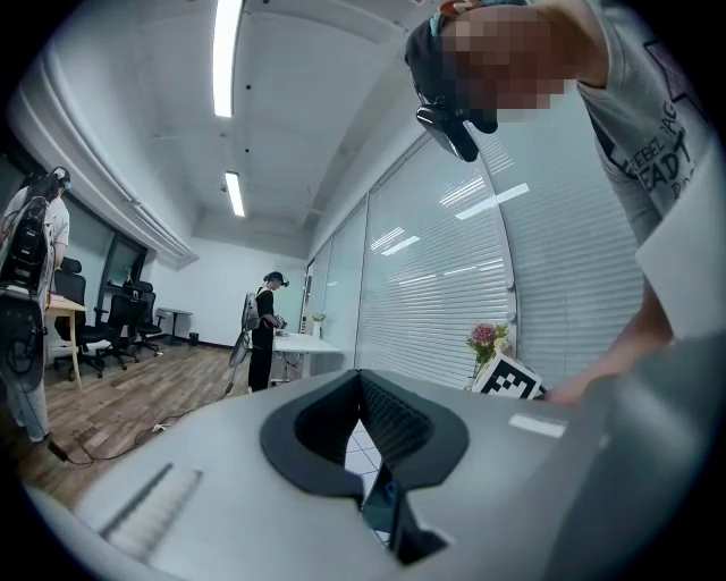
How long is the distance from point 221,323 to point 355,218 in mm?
3835

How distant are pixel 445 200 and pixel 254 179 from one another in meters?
3.576

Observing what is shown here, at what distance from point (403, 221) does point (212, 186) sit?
4.048 metres

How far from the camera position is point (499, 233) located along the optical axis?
52.2 cm

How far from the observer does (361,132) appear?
1.943 m

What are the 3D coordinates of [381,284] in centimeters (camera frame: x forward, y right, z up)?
(120.0, 15.2, 2.5)

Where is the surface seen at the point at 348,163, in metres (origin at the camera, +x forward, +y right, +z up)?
(2.529, -0.191, 2.103)

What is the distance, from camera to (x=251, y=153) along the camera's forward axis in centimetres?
210.9

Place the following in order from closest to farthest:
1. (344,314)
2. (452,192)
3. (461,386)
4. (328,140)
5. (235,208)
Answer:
(461,386) → (452,192) → (344,314) → (328,140) → (235,208)

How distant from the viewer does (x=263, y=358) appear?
1761 millimetres

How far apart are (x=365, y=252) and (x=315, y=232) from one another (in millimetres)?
3046

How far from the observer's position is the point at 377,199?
1514mm

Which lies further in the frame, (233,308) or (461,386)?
(233,308)

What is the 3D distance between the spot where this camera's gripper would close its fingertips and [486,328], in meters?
0.475

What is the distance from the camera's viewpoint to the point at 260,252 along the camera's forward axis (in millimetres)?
3952

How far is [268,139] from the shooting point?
74.56 inches

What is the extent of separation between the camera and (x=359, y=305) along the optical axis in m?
1.419

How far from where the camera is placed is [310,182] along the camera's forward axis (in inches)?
113.22

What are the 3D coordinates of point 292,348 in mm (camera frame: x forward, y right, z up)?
(1409, -602, -543)

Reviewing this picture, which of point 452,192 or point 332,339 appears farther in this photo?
point 332,339

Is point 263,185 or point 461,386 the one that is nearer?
point 461,386

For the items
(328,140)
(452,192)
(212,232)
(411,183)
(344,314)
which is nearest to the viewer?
(452,192)

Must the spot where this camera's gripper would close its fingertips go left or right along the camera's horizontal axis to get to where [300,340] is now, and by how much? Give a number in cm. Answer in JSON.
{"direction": "left", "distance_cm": 70.2}

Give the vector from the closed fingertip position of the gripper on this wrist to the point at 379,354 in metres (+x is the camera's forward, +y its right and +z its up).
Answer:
(0.961, 0.118, -0.384)

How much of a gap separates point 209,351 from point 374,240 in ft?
13.267

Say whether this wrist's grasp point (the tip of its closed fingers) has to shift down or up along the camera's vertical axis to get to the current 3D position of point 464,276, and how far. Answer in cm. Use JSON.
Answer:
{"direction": "up", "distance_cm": 10.1}

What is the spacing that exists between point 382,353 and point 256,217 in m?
4.728
